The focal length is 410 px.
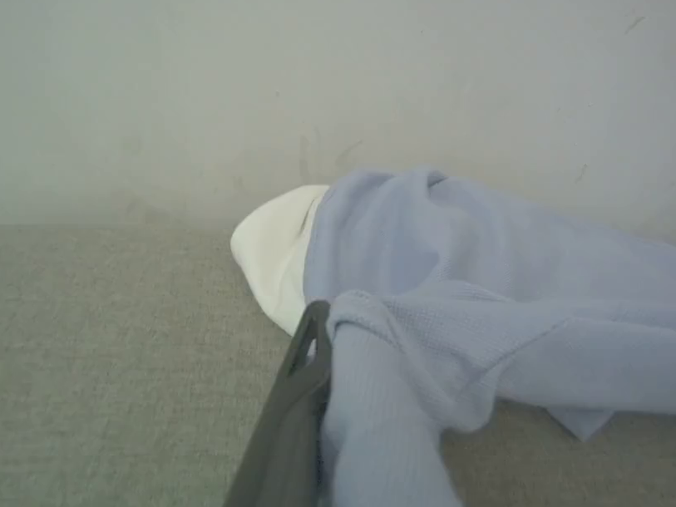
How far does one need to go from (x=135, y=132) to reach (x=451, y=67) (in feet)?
0.932

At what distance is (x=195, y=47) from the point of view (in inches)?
12.67

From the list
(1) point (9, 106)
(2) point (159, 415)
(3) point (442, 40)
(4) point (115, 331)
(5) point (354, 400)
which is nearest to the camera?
(5) point (354, 400)

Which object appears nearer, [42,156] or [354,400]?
[354,400]

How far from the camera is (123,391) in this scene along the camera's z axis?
7.06 inches

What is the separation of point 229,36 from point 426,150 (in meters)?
0.190

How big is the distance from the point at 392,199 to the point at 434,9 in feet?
0.529

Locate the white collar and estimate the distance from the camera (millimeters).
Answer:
[272,249], 220 millimeters

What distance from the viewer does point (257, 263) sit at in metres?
0.216

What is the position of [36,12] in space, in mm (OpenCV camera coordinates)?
(-231, -184, 308)

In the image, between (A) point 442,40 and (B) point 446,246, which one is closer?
(B) point 446,246

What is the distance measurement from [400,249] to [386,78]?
0.594 ft

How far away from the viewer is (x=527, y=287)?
21.6cm

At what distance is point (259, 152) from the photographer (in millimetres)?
389

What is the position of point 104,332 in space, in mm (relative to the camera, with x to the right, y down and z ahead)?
(-116, 39, 204)

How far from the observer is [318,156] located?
0.388 m

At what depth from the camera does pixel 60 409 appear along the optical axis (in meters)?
0.171

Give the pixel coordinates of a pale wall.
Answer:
(351, 63)

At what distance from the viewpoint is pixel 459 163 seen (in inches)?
15.07
